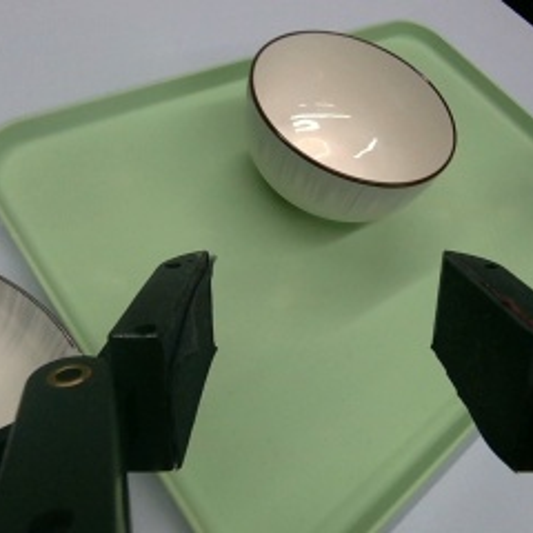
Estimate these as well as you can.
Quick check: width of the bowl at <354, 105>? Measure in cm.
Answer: Around 11 cm across.
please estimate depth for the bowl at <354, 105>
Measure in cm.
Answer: I'd say 30 cm.
